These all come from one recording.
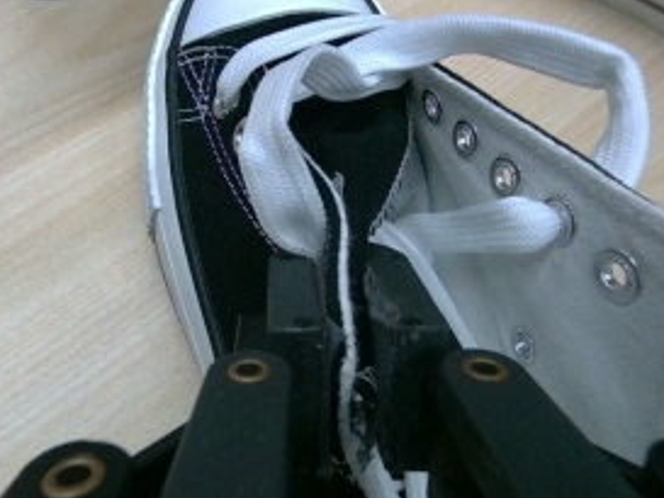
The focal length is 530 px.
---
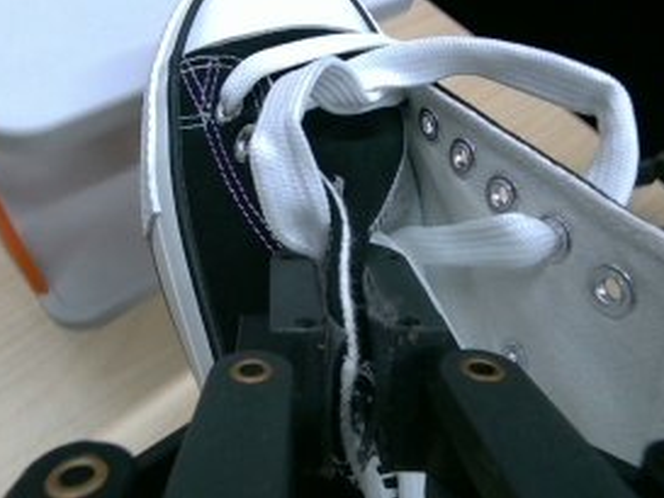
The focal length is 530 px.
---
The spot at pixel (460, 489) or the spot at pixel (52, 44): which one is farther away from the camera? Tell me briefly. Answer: The spot at pixel (52, 44) is further.
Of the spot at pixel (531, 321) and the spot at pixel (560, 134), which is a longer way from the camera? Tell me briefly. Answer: The farther one is the spot at pixel (560, 134).
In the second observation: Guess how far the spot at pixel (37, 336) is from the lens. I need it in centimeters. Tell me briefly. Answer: 30.3 cm from the camera.
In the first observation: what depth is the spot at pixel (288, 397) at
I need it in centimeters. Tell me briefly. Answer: The spot at pixel (288, 397) sits about 6.4 cm away.
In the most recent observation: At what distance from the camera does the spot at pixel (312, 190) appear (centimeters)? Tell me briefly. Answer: 10.6 cm, roughly.
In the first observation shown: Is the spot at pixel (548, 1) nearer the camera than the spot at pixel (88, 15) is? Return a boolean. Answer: false
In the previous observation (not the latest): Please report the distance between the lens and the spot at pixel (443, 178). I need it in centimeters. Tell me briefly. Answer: The spot at pixel (443, 178) sits about 13.1 cm away.
